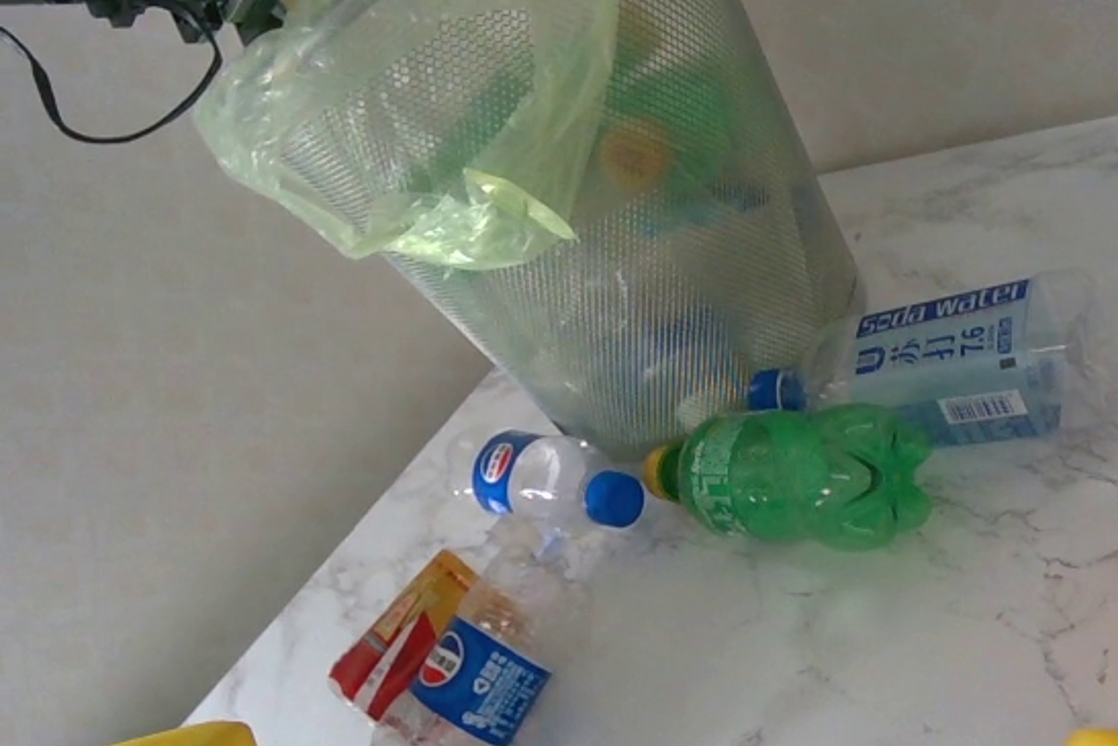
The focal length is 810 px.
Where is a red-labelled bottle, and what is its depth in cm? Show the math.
Position in the image: (393, 632)
Opposite edges: (349, 699), (471, 567)
Size in pixels = sqrt((471 - 349)^2 + (699 - 567)^2) = 180 px
Physical size: about 8.8 cm
Depth = focal length * physical size / size in pixels = 810 * 8.8 / 180 = 39.6 cm
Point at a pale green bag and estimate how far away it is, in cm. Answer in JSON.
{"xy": [411, 105], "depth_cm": 31.1}
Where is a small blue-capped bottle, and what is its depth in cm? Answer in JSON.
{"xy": [536, 475], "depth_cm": 46.4}
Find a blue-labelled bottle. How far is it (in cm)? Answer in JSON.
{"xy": [467, 685], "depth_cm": 36.6}
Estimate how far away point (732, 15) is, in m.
0.365
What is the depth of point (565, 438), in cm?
47.8
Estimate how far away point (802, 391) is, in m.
0.391
